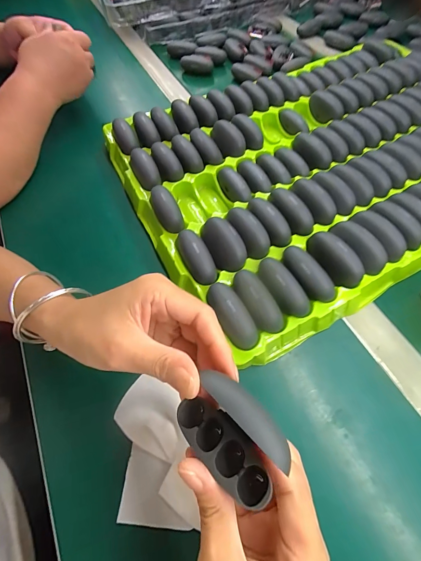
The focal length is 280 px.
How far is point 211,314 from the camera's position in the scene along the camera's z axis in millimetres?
189

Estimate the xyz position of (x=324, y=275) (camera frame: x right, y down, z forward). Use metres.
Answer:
(0.113, -0.006, 0.271)

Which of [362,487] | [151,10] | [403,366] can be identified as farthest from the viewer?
[151,10]

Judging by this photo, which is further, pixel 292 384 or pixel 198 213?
pixel 198 213

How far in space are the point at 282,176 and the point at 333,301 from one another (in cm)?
18.4

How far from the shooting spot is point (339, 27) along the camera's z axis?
21.01 inches

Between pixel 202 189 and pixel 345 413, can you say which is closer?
pixel 345 413

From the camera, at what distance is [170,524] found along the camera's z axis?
229 mm

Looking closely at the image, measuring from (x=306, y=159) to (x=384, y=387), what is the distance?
0.285 m

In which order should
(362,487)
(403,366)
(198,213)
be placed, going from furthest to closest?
(198,213) > (403,366) > (362,487)

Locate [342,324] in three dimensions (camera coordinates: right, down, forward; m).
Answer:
(0.137, 0.044, 0.289)

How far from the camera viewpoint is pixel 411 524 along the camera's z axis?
8.80 inches

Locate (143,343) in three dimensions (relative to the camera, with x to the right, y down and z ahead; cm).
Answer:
(-4.1, 3.9, 18.5)

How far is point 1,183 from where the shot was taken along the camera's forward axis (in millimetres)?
337

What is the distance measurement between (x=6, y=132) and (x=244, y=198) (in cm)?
30.1

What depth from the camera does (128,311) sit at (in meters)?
0.194

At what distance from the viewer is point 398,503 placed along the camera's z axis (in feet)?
0.753

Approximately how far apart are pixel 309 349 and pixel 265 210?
0.496ft

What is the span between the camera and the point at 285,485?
0.508 ft

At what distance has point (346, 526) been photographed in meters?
0.225

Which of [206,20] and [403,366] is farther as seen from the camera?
[206,20]

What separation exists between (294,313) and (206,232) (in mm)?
127

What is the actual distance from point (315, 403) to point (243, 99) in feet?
1.355
